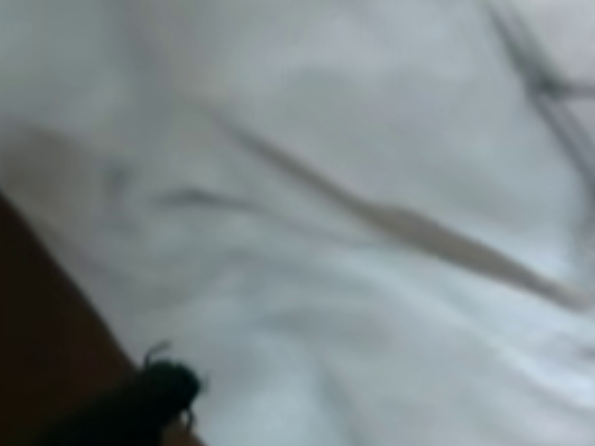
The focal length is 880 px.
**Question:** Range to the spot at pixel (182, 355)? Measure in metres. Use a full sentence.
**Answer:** In camera coordinates, the spot at pixel (182, 355) has a depth of 0.304 metres.

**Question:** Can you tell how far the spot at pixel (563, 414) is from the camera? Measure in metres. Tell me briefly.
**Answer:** The depth of the spot at pixel (563, 414) is 0.281 metres.

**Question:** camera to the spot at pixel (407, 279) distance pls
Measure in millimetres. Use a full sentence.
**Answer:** The distance from the camera to the spot at pixel (407, 279) is 291 millimetres.

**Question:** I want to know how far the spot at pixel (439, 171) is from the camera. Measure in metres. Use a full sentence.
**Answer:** The spot at pixel (439, 171) is at a depth of 0.301 metres.

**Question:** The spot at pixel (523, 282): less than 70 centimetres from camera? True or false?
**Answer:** True

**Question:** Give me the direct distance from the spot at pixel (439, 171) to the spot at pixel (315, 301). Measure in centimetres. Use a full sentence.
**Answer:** The actual distance between the spot at pixel (439, 171) and the spot at pixel (315, 301) is close to 5.8 centimetres.

